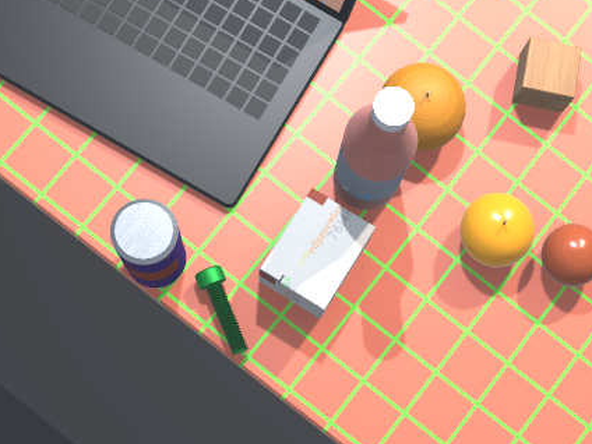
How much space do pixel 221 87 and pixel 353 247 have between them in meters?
0.199

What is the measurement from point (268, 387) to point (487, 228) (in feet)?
0.781

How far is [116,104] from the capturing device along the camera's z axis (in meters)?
1.149

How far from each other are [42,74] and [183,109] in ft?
0.420

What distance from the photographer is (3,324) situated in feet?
6.740

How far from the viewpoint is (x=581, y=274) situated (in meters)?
1.097

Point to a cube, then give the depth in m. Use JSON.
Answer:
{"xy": [546, 74], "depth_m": 1.131}

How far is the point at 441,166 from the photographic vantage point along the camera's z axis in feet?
3.809

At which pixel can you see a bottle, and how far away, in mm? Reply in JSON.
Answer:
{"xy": [376, 150], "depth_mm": 987}

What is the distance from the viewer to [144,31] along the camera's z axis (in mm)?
1163

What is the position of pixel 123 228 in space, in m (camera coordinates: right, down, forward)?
(-0.134, 0.005, 1.004)

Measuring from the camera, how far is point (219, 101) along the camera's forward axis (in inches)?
45.40

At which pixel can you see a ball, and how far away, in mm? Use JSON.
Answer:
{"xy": [573, 254], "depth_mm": 1092}

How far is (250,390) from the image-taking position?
6.714 feet

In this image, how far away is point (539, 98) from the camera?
3.768ft

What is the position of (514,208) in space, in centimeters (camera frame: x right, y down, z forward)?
(19.0, -1.2, 109.6)

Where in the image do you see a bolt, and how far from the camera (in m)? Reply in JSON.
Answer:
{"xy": [222, 306], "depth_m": 1.110}
